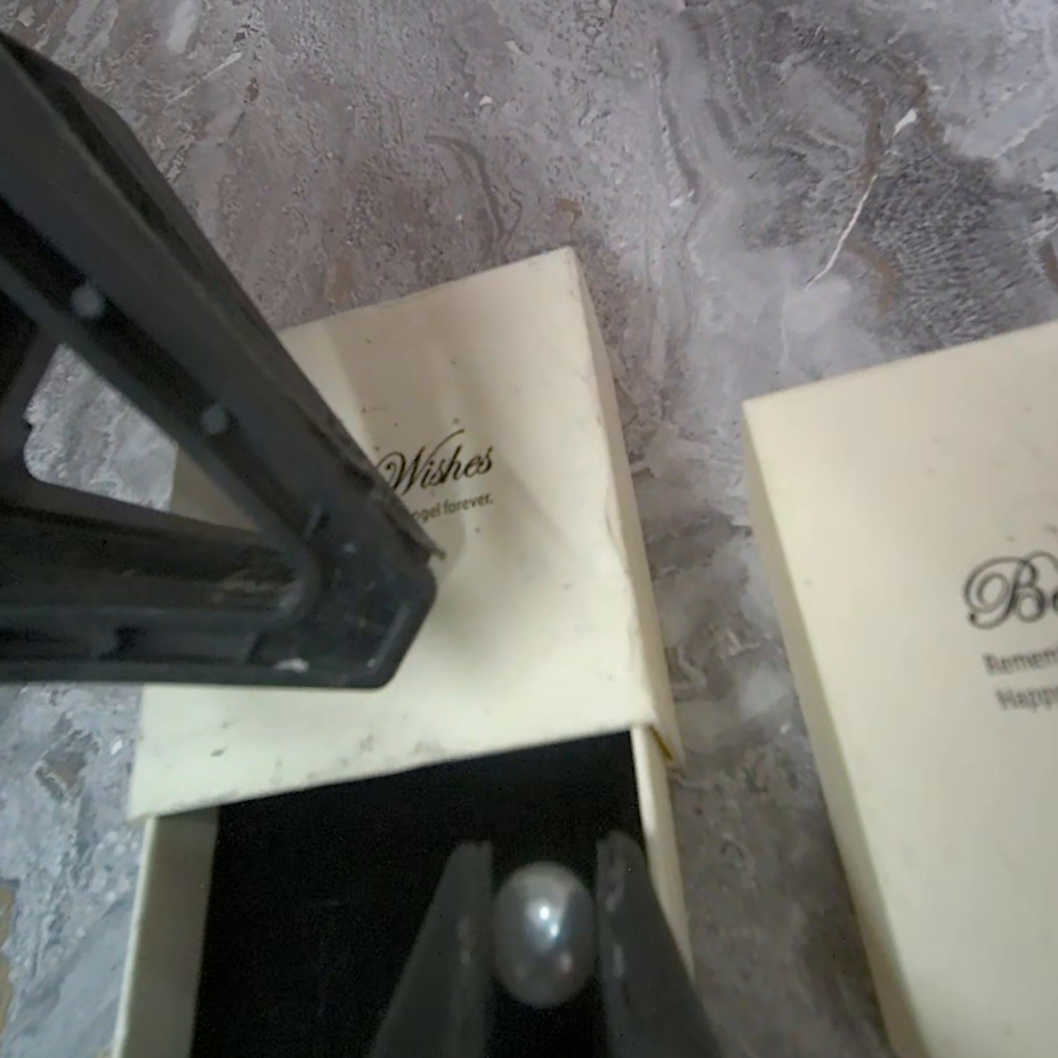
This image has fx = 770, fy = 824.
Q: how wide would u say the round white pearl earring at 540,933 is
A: 1.0 cm.
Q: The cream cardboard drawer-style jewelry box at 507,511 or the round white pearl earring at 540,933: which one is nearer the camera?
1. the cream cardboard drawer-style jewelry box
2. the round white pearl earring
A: 2
